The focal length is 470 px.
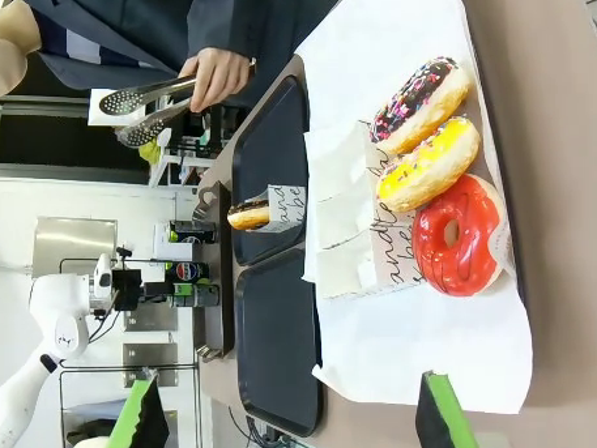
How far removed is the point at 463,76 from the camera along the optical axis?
13.05 inches

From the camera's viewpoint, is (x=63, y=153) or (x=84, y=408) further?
(x=63, y=153)

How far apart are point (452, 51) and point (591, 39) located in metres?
0.135

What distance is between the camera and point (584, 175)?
28.0 cm

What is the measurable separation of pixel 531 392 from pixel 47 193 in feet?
14.296

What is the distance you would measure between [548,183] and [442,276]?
0.350 feet

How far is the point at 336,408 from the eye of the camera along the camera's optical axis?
0.557m

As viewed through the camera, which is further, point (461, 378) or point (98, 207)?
point (98, 207)

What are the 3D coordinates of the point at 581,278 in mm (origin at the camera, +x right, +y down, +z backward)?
(191, 34, -277)

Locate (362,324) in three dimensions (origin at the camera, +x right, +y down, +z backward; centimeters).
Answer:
(6.7, 10.4, -48.0)

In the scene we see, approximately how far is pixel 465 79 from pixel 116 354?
4051 mm

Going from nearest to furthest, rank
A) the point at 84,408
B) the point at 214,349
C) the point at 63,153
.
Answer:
the point at 214,349 < the point at 84,408 < the point at 63,153

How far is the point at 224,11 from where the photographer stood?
649 mm

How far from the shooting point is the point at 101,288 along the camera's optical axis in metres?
0.891

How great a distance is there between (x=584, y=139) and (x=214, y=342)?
912 mm

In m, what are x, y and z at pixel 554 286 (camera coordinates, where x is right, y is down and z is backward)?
(0.181, 0.042, -0.298)

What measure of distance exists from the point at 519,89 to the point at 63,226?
4226 mm

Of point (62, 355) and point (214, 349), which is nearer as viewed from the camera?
point (62, 355)

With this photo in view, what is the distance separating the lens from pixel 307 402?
2.034 feet

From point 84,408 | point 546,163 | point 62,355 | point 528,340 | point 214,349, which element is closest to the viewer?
point 528,340

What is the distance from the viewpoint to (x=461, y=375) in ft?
1.143

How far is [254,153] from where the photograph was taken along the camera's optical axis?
87.0 centimetres

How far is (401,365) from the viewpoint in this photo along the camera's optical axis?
0.418 metres
